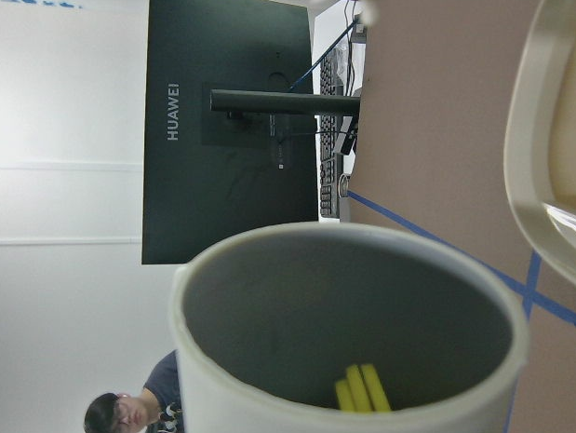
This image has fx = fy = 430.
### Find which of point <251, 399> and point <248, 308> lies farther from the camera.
Point <248, 308>.

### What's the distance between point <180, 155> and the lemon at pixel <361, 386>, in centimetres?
About 67.0 cm.

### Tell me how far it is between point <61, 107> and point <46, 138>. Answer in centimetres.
About 18.3 cm.

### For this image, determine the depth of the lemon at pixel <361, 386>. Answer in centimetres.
About 14.6 cm.

